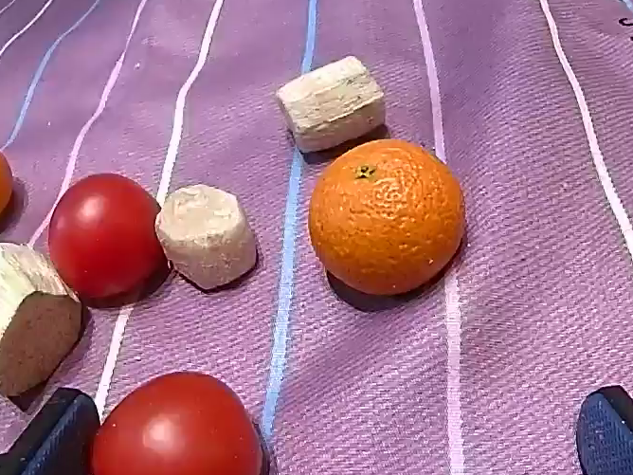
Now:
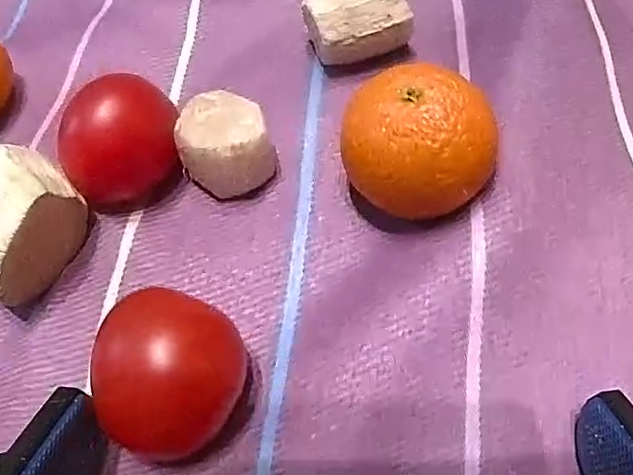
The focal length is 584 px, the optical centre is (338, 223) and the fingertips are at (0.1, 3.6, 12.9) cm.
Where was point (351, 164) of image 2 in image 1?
[318, 246]
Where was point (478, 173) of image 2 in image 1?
[443, 240]
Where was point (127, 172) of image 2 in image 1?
[114, 267]
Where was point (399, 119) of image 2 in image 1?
[355, 197]
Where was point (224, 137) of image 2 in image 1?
[202, 229]
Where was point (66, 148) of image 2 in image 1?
[56, 247]
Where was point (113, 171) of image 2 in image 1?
[101, 267]
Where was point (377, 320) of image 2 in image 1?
[356, 398]
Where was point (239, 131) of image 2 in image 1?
[216, 222]
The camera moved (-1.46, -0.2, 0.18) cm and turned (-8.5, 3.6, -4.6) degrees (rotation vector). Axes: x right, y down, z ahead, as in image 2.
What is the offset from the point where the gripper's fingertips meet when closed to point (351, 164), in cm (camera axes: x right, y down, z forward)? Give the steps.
In image 1: (318, 246)
Lens distortion: small
Corrected for the turn = (318, 246) rotated by (8.5, -3.6, 4.6) degrees = (283, 156)
Shift in x = 283 - 351 = -68 px
Pixels from centre = 283 - 338 = -55 px
Depth = (focal length * move right - pixels from centre * move ahead) / shift = (584 * (-1.46) - (-55) * 0.18) / (-68) = (-852.64 - (-9.9)) / (-68) = -842.74 / (-68) = 12.4 cm
Right of the camera = (x - centre x) * depth / focal length = (351 - 338) * 12.4 / 584 = 0.3 cm
Down from the camera = (y - centre y) * depth / focal length = (164 - 223) * 12.4 / 584 = -1.3 cm
From the fingertips = (right, down, depth) - fingertips = (0.3, -1.3, 12.4) - (0.1, 3.6, 12.9) = (0.2, -4.9, -0.5) cm
Is that point where the fingertips would close? no
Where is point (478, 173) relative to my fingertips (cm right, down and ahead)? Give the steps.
In image 1: (443, 240)
Lens distortion: small
Corrected for the turn = (443, 240) rotated by (8.5, -3.6, 4.6) degrees = (408, 160)
Shift in x = 408 - 478 = -70 px
Pixels from centre = 408 - 338 = 70 px
Depth = (focal length * move right - pixels from centre * move ahead) / shift = (584 * (-1.46) - 70 * 0.18) / (-70) = (-852.64 - 12.6) / (-70) = -865.24 / (-70) = 12.4 cm
Right of the camera = (x - centre x) * depth / focal length = (478 - 338) * 12.4 / 584 = 3.0 cm
Down from the camera = (y - centre y) * depth / focal length = (173 - 223) * 12.4 / 584 = -1.1 cm
From the fingertips = (right, down, depth) - fingertips = (3.0, -1.1, 12.4) - (0.1, 3.6, 12.9) = (2.9, -4.7, -0.5) cm
Is that point where the fingertips would close? no
